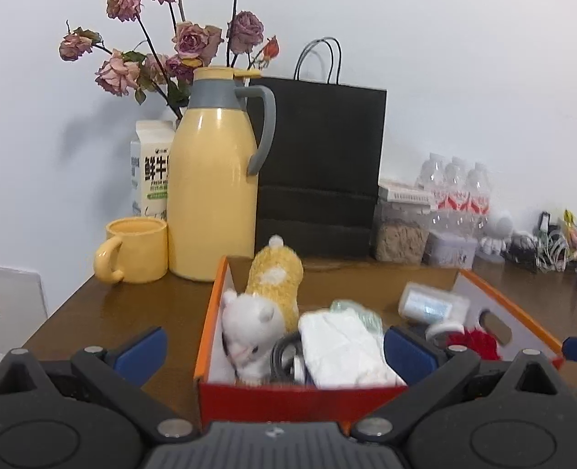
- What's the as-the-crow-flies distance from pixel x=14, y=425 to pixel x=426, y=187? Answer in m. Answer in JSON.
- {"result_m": 0.754}
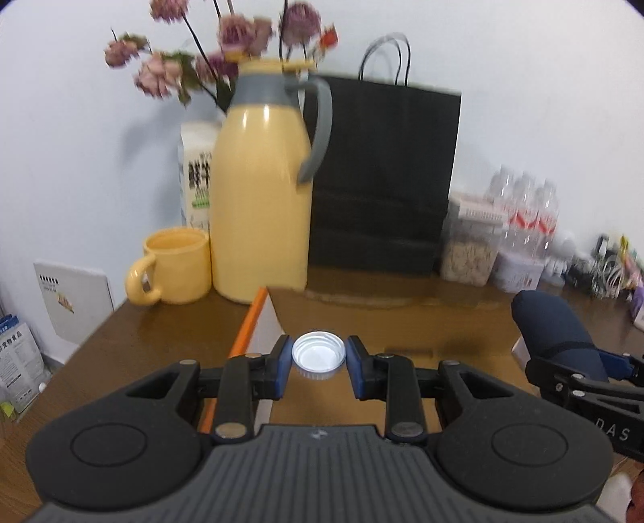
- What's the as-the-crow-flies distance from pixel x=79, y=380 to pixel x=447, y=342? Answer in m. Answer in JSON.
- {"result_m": 0.406}
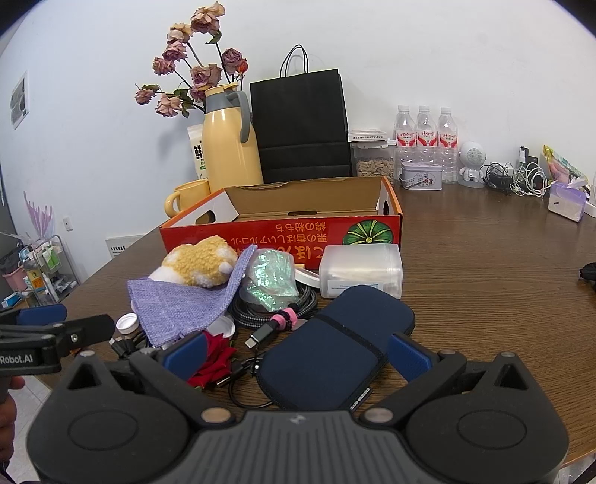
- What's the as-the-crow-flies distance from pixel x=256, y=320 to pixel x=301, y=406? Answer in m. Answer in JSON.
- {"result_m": 0.109}
